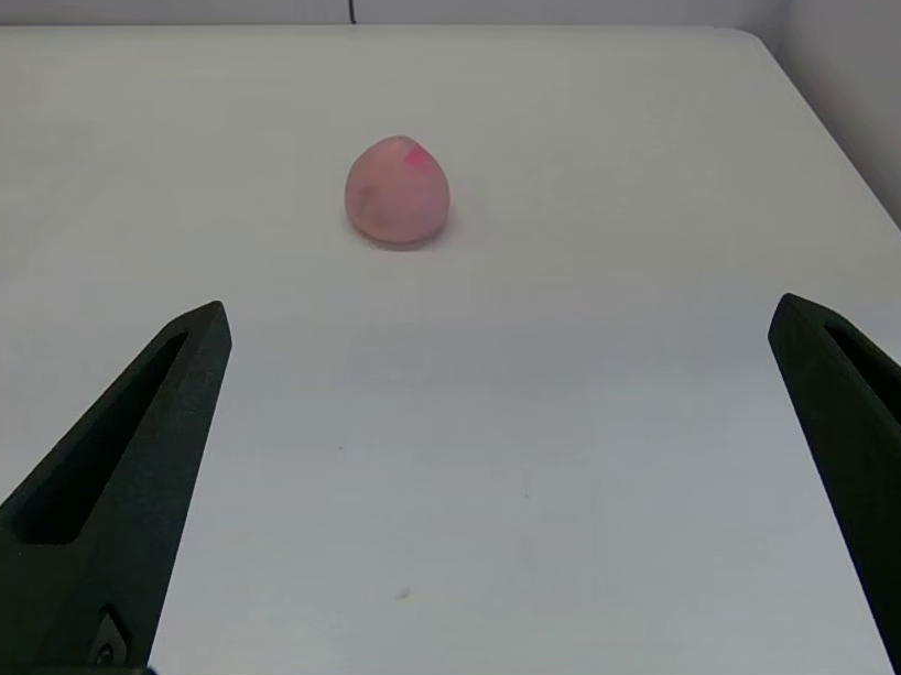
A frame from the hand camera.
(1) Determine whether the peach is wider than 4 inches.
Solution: no
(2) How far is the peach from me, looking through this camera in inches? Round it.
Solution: 15
